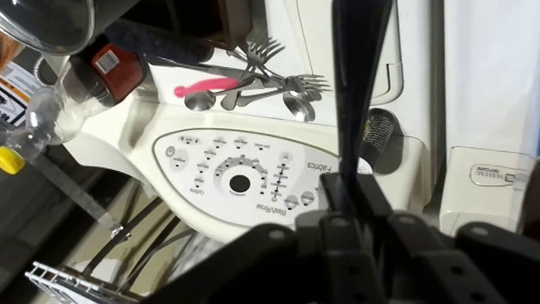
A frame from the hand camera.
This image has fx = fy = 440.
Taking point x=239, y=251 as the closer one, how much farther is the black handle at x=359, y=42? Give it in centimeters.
3.1
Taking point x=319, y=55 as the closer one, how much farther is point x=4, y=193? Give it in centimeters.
41.4
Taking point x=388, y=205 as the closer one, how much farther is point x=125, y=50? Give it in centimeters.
47.5
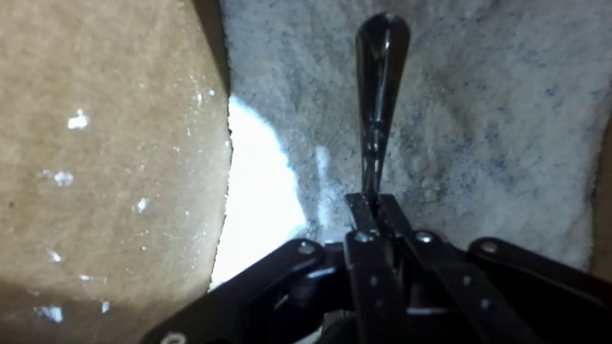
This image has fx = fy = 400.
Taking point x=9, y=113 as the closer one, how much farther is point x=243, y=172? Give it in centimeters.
11.9
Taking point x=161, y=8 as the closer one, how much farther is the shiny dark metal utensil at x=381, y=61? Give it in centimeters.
2.1
